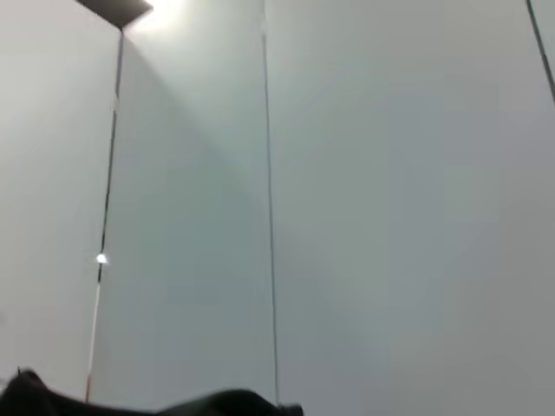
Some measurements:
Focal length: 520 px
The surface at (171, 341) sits 81.3 centimeters from the camera.
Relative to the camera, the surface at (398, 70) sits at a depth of 70.2 centimeters.
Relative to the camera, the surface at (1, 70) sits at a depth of 92.5 centimeters.
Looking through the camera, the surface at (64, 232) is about 94.1 centimeters away.
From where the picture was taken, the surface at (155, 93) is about 104.4 centimeters away.
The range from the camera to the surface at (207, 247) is 82.6 centimeters.
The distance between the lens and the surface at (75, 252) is 94.8 centimeters.
